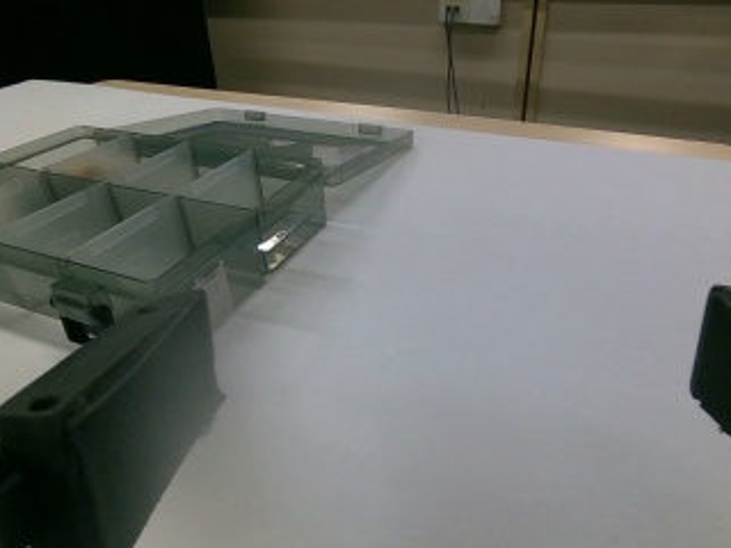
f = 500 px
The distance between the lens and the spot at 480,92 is 149.6 centimetres.
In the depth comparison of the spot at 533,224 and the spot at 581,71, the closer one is the spot at 533,224.
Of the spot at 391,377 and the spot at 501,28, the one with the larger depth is the spot at 501,28.
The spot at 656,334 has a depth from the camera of 20.6 centimetres.
